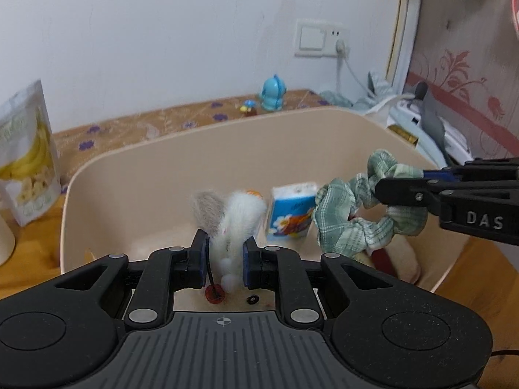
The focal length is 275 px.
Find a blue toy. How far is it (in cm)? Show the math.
Position in the image: (272, 93)
Edge pixels: (260, 90), (284, 95)
Apparent size = √((284 - 260)² + (95 - 90)²) = 25 px
Actual size ≈ 4.7 cm
Depth = focal length · actual size / apparent size = 275 · 4.7 / 25 = 51.7 cm
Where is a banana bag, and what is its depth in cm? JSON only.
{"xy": [20, 153], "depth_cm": 25.8}
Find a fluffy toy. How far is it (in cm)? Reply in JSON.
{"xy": [237, 220], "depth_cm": 13.7}
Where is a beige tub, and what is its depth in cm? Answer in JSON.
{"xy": [167, 164], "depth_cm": 23.8}
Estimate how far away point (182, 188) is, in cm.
26.0
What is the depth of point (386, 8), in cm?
59.3
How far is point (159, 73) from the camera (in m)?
0.49
